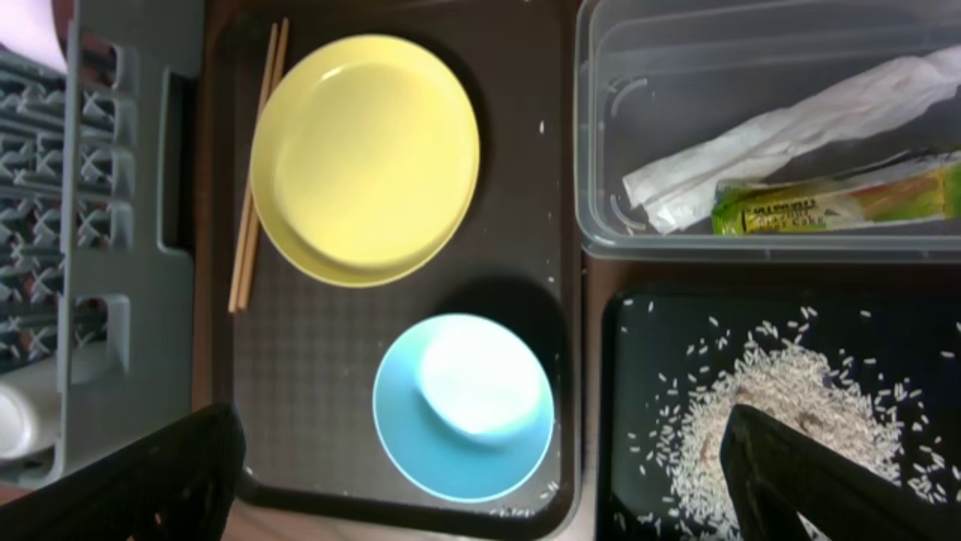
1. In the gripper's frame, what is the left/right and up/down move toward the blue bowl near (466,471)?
0.8 cm to the left; 19.3 cm down
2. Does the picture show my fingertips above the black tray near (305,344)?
no
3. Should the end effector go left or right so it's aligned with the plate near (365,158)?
left
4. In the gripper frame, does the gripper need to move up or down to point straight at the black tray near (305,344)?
down
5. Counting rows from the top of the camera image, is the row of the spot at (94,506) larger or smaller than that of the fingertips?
larger
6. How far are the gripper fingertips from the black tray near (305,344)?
32.9 cm
